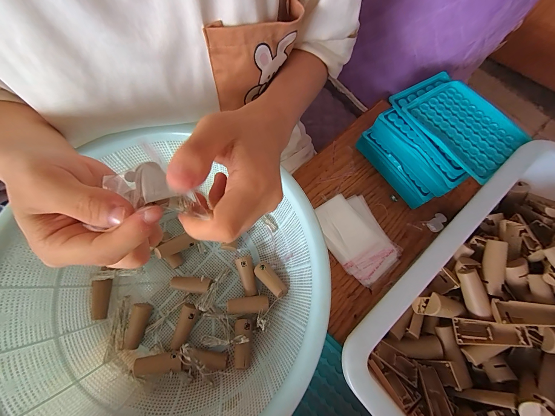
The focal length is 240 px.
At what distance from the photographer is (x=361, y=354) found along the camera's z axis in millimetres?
198

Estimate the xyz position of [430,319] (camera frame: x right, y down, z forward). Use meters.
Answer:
(0.150, 0.110, 0.241)

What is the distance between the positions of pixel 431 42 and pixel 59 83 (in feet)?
1.509

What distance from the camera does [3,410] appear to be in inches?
7.98

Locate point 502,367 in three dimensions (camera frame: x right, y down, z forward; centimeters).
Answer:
(19.4, 13.8, 21.1)

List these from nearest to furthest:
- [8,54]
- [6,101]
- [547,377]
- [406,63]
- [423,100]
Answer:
[8,54]
[547,377]
[6,101]
[423,100]
[406,63]

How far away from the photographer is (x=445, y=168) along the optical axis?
0.300 metres

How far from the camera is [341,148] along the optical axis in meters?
0.397

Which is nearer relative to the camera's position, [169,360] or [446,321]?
[446,321]

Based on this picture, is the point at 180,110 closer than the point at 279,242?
Yes

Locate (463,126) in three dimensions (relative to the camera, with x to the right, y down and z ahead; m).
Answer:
(0.235, -0.102, 0.308)

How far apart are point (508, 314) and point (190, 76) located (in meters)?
0.347

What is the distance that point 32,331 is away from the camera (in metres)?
0.254

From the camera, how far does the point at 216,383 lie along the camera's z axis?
0.277 m

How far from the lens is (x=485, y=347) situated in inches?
8.32

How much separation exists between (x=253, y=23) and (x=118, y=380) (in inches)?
15.16

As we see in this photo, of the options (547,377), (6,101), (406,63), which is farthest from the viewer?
(406,63)

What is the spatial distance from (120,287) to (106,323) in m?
0.044

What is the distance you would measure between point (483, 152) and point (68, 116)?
0.448 metres

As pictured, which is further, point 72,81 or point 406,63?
point 406,63

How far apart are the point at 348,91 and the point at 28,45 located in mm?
499

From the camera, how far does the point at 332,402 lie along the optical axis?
0.879 feet

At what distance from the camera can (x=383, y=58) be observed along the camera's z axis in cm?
43.2
